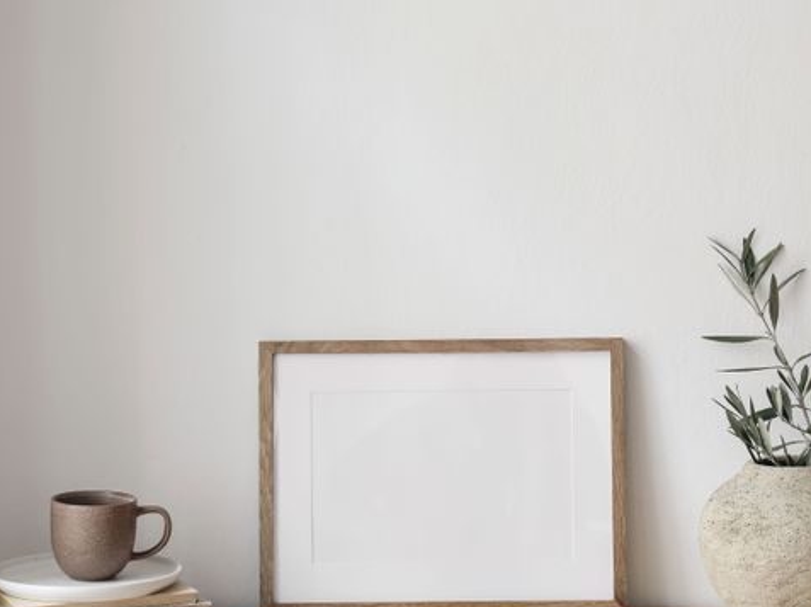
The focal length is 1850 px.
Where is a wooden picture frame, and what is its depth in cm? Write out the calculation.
Pixel: (391, 368)
Endpoints: (262, 449), (623, 466)
Span in pixels = sqrt((623 - 262)^2 + (466 - 449)^2) = 361 px
Actual span: about 38.3 cm
Distance from the camera = focal length * actual span / span in pixels = 1850 * 38.3 / 361 = 196.3 cm
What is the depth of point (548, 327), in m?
1.977
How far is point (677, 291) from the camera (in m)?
1.974
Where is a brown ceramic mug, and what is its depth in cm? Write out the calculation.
Pixel: (99, 533)
Endpoints: (51, 538), (172, 524)
Span in pixels = sqrt((172 - 51)^2 + (538 - 524)^2) = 122 px
Actual span: about 11.9 cm
Distance from the camera = focal length * actual span / span in pixels = 1850 * 11.9 / 122 = 180.5 cm
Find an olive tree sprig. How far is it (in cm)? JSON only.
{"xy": [796, 376], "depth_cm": 197.7}
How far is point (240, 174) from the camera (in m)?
1.963
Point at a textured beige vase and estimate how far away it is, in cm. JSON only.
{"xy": [794, 548], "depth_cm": 182.7}
